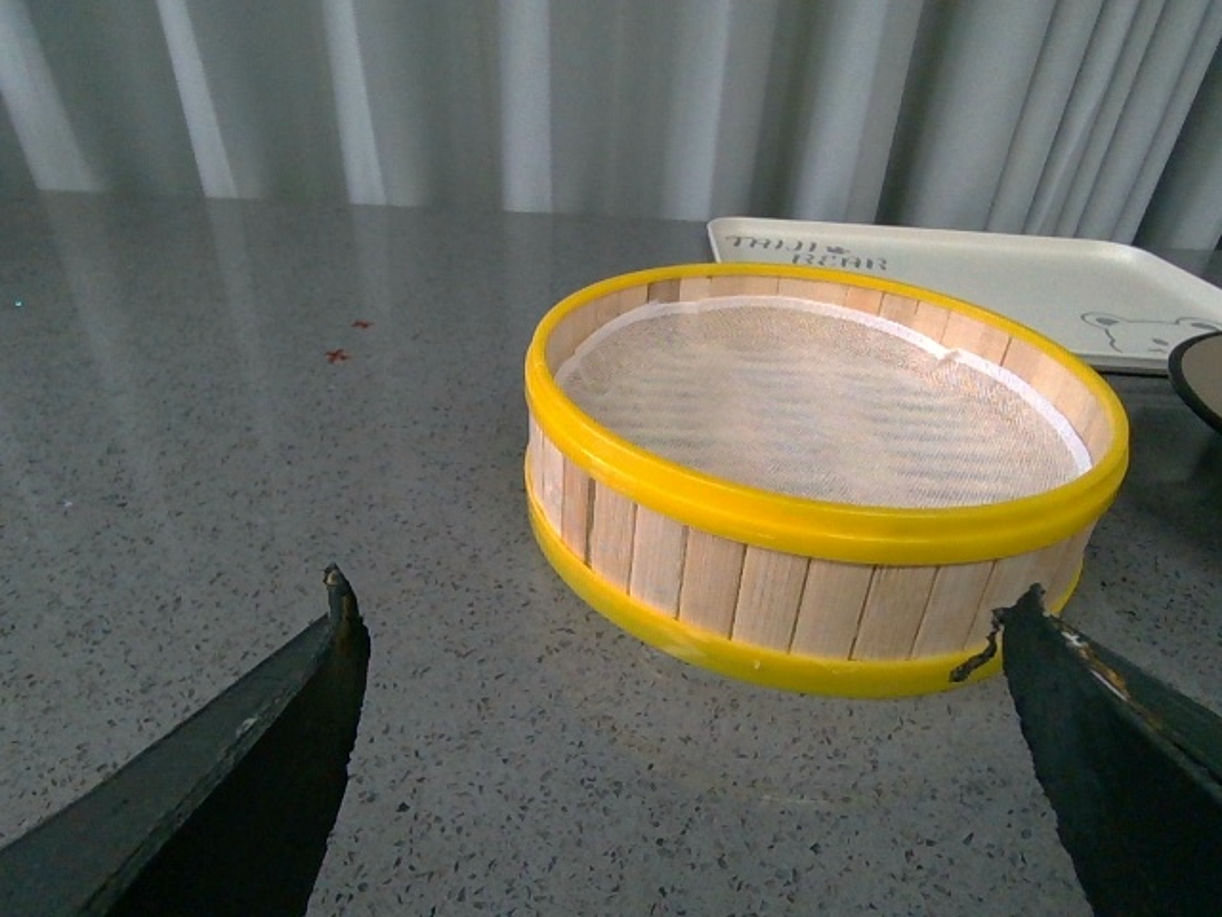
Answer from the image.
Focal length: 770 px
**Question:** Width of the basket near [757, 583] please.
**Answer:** 0.181 metres

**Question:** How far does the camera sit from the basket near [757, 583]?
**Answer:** 0.219 metres

